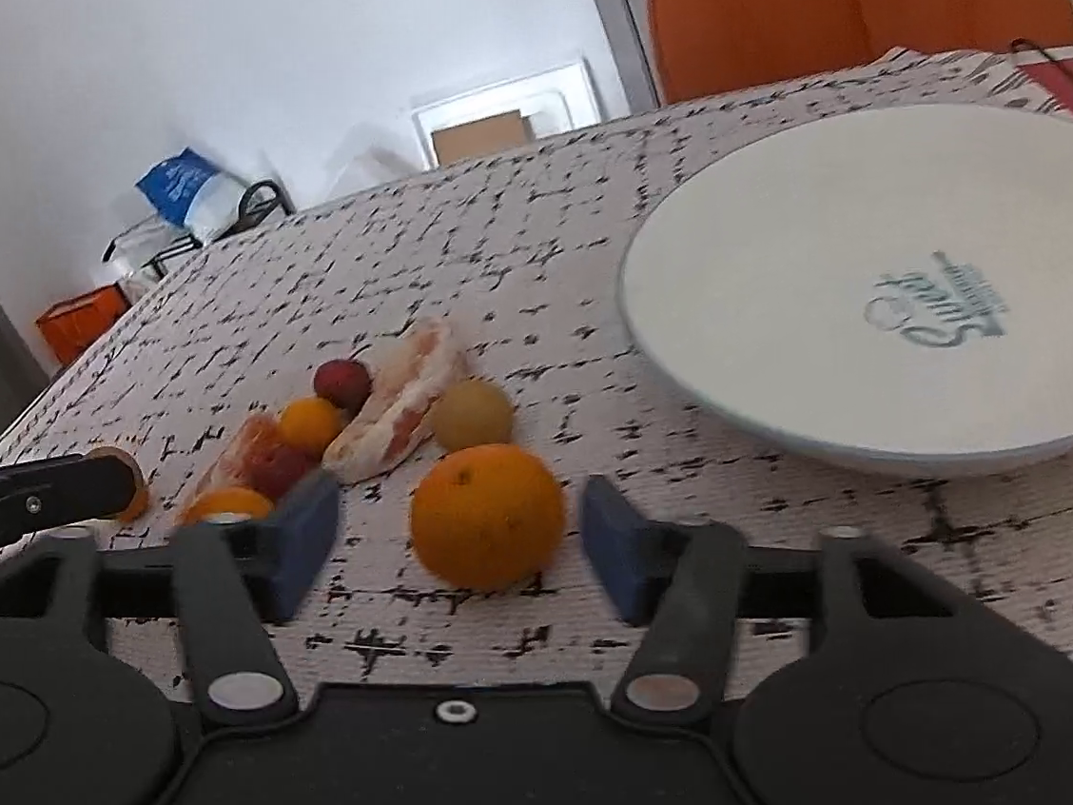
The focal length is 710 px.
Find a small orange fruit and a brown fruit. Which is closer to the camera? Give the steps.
Small orange fruit: pixel (485, 515), depth ≈ 17.5 cm
Brown fruit: pixel (475, 412), depth ≈ 23.4 cm
Compare the depths: 17.5 < 23.4
Closer: small orange fruit
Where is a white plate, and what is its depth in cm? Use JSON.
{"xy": [913, 287], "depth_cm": 21.5}
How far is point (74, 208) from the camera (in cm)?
226.5
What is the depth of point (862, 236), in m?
0.247
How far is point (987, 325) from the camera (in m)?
0.183
